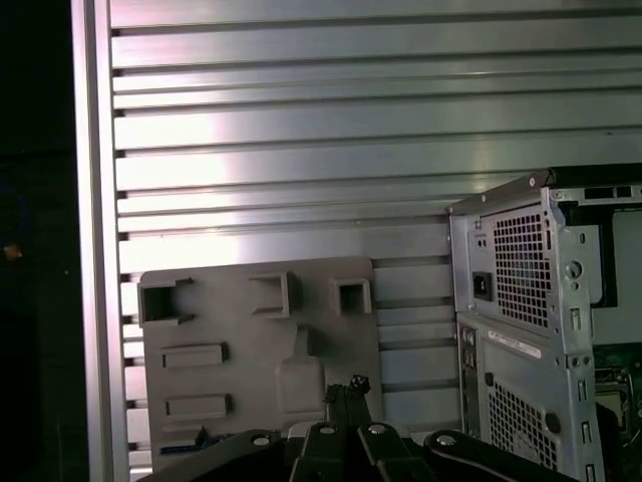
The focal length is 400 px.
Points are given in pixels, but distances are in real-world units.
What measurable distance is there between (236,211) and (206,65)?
14.6cm

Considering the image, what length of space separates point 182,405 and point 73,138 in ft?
3.75

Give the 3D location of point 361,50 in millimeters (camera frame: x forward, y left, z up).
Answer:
(387, -41, 191)

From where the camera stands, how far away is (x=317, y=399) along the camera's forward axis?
232 millimetres

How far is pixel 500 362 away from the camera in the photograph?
0.942 ft

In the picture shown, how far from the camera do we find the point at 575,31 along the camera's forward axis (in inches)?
15.43

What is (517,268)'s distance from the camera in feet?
0.93

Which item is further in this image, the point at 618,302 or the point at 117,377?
the point at 117,377

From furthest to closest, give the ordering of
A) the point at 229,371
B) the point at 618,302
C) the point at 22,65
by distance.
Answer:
the point at 22,65, the point at 229,371, the point at 618,302

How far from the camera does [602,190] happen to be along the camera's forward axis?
21.8 cm

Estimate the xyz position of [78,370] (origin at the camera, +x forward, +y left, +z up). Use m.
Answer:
(1.161, 0.710, -0.365)

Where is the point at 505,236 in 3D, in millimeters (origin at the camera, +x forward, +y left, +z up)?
(298, -140, 7)

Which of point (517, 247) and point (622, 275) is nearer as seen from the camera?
point (622, 275)

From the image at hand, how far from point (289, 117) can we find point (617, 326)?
1.006 ft

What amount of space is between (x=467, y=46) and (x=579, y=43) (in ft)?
0.37

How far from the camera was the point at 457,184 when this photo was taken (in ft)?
1.26

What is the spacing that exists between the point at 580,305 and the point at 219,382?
0.30 metres

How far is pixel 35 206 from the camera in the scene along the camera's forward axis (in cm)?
118.7

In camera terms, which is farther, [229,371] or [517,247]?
[229,371]

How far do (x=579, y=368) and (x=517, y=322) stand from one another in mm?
78

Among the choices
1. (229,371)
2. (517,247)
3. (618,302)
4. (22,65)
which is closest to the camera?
(618,302)

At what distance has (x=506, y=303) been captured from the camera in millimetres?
303

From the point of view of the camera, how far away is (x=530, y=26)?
1.283 feet
